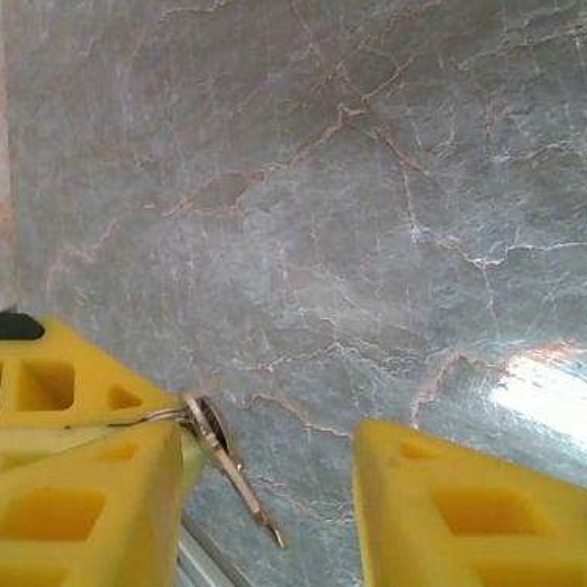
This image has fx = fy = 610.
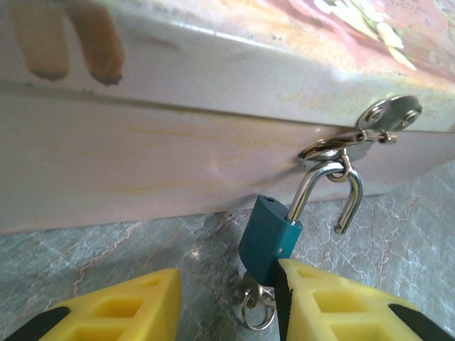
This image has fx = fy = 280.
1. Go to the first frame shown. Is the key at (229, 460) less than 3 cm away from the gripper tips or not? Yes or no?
yes
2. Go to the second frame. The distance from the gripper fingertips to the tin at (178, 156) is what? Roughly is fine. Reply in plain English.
The gap from the gripper tips to the tin at (178, 156) is around 5 cm.
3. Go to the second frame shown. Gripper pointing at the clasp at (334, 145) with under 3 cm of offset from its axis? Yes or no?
no
